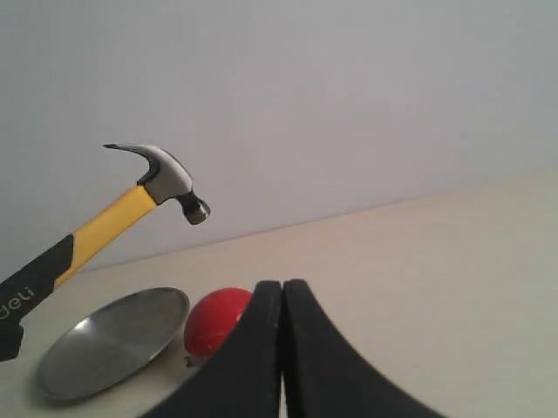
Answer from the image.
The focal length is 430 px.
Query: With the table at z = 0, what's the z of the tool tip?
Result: The fingertips are 8.9 inches off the table.
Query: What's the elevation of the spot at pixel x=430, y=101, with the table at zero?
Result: Relative to the table, the height of the spot at pixel x=430, y=101 is 6.0 inches.
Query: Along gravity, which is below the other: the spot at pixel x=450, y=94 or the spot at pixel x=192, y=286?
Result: The one that's lower is the spot at pixel x=192, y=286.
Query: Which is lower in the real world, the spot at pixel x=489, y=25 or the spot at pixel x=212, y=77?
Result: The one that's lower is the spot at pixel x=489, y=25.
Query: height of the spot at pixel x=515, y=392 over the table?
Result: Measured up from the table, the spot at pixel x=515, y=392 is at 0.0 inches.
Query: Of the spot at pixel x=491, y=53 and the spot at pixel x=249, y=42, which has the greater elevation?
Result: The one that's higher is the spot at pixel x=249, y=42.
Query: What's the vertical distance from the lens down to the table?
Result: The lens's height over the table is 11.6 inches.
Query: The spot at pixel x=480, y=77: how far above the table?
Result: Relative to the table, the height of the spot at pixel x=480, y=77 is 6.5 inches.
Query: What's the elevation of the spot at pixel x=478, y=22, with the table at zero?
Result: The spot at pixel x=478, y=22 is 9.3 inches above the table.
